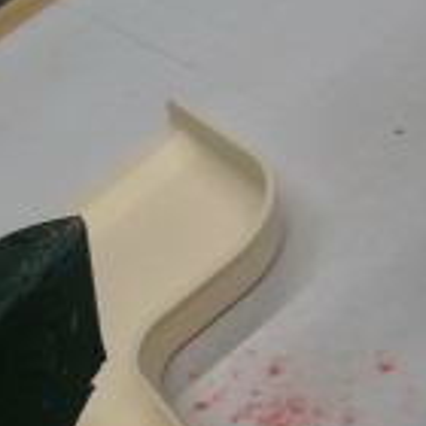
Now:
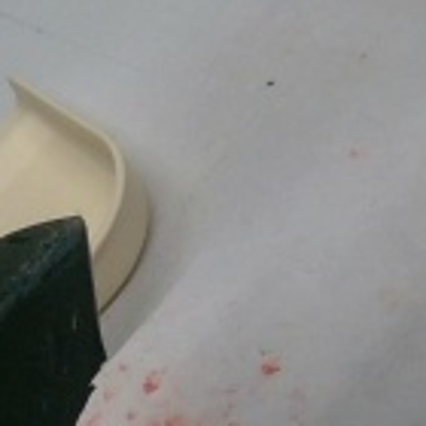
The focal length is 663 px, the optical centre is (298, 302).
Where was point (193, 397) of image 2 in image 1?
[314, 383]
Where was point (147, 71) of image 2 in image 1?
[287, 110]
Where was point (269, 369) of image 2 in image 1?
[385, 367]
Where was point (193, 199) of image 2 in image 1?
[323, 220]
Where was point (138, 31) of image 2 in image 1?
[280, 76]
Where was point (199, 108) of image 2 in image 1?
[333, 145]
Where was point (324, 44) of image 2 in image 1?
out of view
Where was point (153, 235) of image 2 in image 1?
[285, 246]
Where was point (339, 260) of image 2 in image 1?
out of view
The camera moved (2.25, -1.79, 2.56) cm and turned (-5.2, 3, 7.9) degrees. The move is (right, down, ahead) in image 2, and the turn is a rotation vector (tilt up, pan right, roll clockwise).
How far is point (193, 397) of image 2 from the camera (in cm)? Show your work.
In image 1: (314, 383)
Lens distortion: small
Corrected for the turn = (314, 383) rotated by (5.2, -3, -7.9) degrees = (286, 322)
Disparity in x = 286 - 193 = 93 px
Pixels from centre = 286 - 298 = -12 px
Depth = (focal length · move right - pixels from centre · move ahead) / disparity = (663 · 2.25 - (-12) · 2.56) / 93 = (1491.75 - (-30.72)) / 93 = 1522.47 / 93 = 16.4 cm
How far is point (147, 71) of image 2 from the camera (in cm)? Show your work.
In image 1: (287, 110)
Lens distortion: small
Corrected for the turn = (287, 110) rotated by (5.2, -3, -7.9) degrees = (220, 48)
Disparity in x = 220 - 147 = 73 px
Pixels from centre = 220 - 298 = -78 px
Depth = (focal length · move right - pixels from centre · move ahead) / disparity = (663 · 2.25 - (-78) · 2.56) / 73 = (1491.75 - (-199.68)) / 73 = 1691.43 / 73 = 23.2 cm
